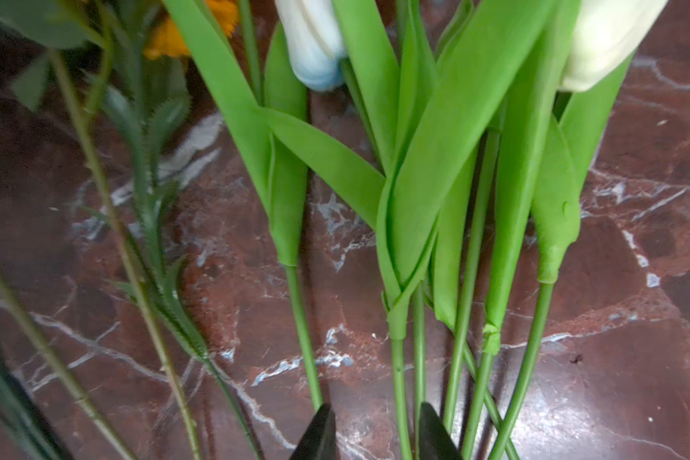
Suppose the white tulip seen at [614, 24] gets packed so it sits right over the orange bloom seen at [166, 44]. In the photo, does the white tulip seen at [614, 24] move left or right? left
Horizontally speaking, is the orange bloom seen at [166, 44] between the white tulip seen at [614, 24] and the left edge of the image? yes
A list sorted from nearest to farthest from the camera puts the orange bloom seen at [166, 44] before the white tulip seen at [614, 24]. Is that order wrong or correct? wrong
